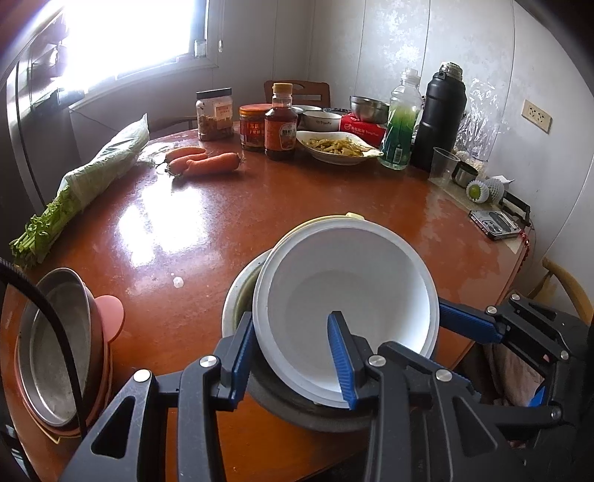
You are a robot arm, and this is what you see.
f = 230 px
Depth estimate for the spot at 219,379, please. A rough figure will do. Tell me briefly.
Around 73 millimeters.

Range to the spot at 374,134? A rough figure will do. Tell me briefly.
About 458 millimeters from the camera.

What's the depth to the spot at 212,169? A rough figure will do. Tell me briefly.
Looks like 344 millimeters.

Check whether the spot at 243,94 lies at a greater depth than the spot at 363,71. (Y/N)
Y.

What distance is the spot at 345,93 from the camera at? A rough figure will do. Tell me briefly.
The spot at 345,93 sits about 1038 millimeters away.

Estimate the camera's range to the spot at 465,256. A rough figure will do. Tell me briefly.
Somewhere near 257 millimeters.

